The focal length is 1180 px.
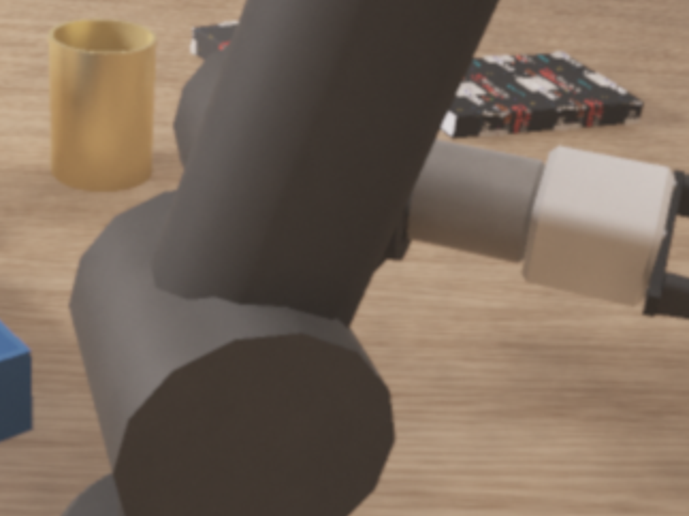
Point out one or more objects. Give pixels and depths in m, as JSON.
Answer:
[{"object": "mug", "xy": [101, 103], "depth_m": 0.838}, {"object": "book", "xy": [536, 97], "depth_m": 1.084}]

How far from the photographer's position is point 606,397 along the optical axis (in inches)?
27.85

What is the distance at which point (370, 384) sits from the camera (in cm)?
41.7

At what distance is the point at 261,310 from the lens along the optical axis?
0.41 m

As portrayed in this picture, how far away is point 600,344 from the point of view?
76.0cm

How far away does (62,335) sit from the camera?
697 mm

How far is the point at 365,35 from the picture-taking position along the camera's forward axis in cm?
37.3
